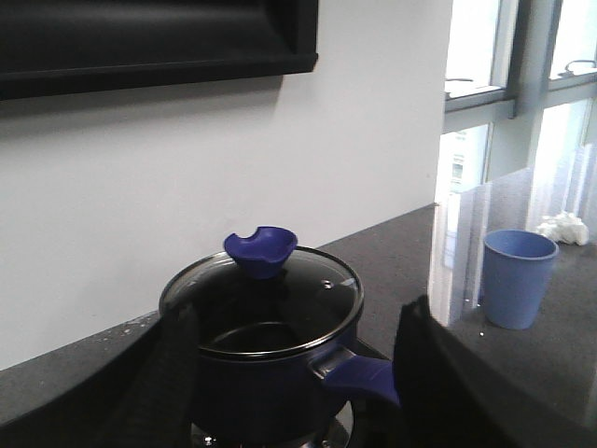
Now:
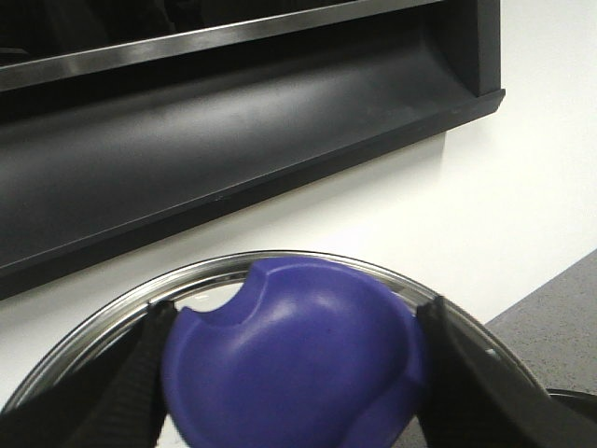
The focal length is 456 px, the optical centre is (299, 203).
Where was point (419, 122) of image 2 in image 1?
[243, 62]
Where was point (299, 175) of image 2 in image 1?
[128, 78]
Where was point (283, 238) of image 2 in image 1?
[119, 140]
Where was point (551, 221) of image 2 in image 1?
[368, 183]
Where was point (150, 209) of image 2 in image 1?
out of view
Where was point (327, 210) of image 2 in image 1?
[165, 126]
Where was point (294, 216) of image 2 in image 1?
[132, 123]
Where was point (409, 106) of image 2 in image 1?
[238, 48]
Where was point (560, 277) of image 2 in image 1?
[370, 230]
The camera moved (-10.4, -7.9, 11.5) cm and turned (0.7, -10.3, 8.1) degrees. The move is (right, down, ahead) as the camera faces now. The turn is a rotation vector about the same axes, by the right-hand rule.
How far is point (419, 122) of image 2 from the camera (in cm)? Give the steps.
Match in image 1: (243, 62)
Lens distortion: small
Without the rotation = (243, 62) rotated by (-0.7, 10.3, -8.1) degrees = (306, 73)
Shift in x = 306 − 419 = -113 px
Pixels from centre = 306 − 299 = 7 px
Depth = (focal length × move right − pixels from centre × move ahead) ÷ shift = (456 × (-10.4) − 7 × 11.5) ÷ (-113) = (-4742.4 − 80.5) ÷ (-113) = -4822.9 ÷ (-113) = 42.7 cm
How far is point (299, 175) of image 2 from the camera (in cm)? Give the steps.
Match in image 1: (128, 78)
Lens distortion: small
Without the rotation = (128, 78) rotated by (-0.7, 10.3, -8.1) degrees = (202, 109)
Shift in x = 202 − 299 = -97 px
Pixels from centre = 202 − 299 = -97 px
Depth = (focal length × move right − pixels from centre × move ahead) ÷ shift = (456 × (-10.4) − (-97) × 11.5) ÷ (-97) = (-4742.4 − (-1115.5)) ÷ (-97) = -3626.9 ÷ (-97) = 37.4 cm
